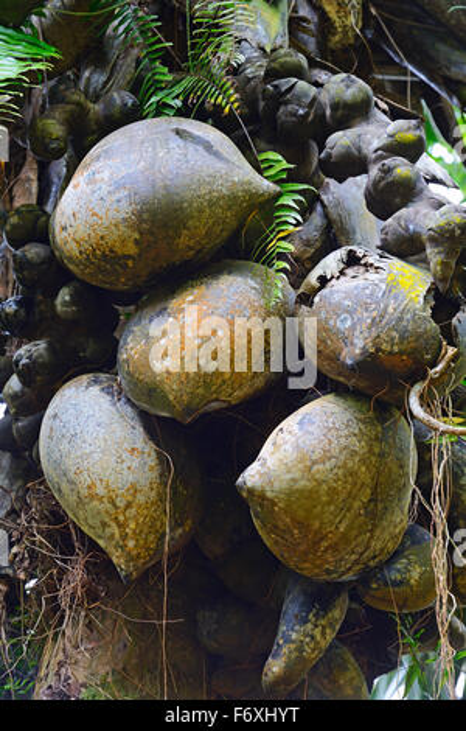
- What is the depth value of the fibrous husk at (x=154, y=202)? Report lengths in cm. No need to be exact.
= 212
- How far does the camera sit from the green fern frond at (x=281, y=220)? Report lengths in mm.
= 2237
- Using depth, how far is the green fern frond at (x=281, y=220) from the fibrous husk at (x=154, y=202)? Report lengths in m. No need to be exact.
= 0.25
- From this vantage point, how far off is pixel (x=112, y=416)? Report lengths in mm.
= 2230
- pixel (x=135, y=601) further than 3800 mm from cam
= No
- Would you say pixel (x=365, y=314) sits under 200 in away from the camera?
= Yes
